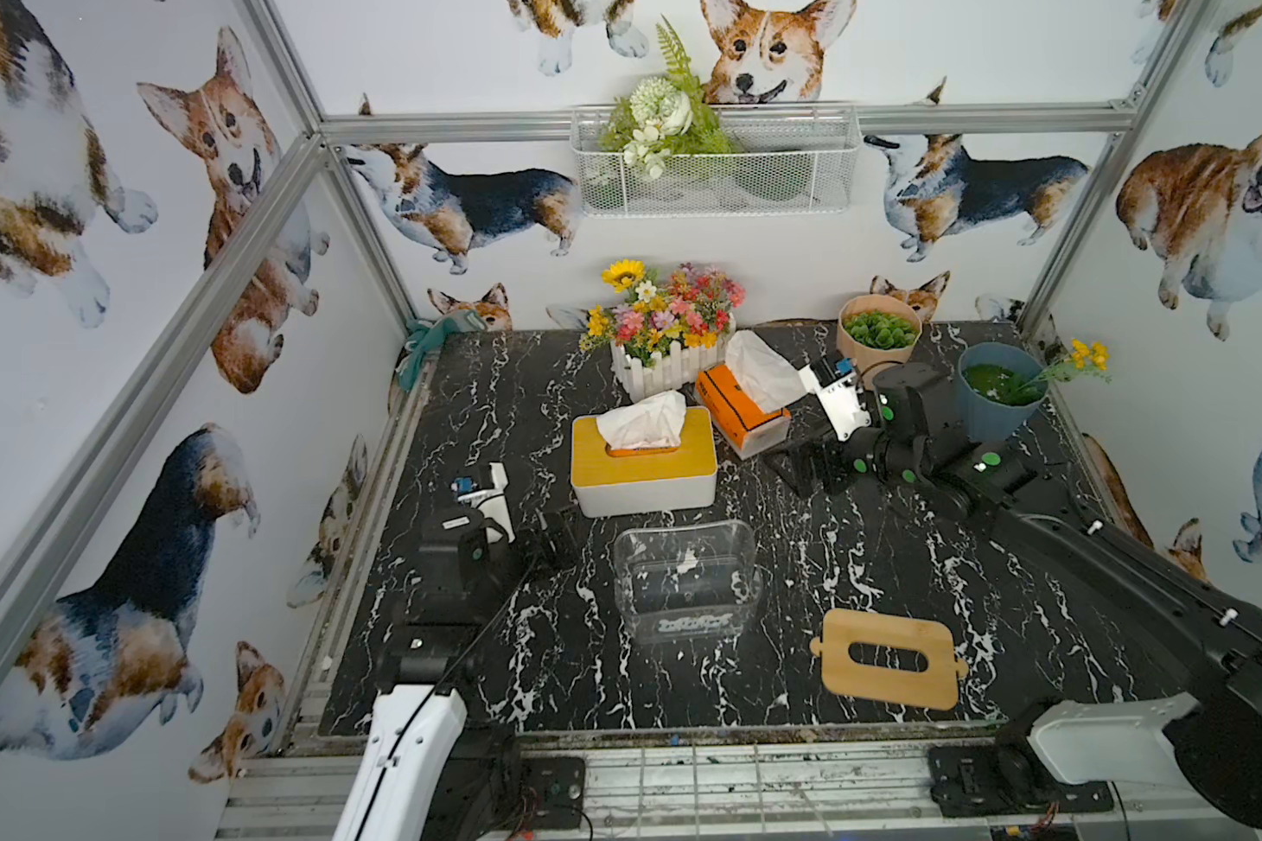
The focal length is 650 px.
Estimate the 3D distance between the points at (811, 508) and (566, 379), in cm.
49.0
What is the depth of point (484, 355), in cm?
121.0
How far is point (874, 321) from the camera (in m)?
1.08
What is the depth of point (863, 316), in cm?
108.9
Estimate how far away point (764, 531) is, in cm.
97.1
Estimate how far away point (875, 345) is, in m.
1.04
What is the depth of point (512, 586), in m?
0.68
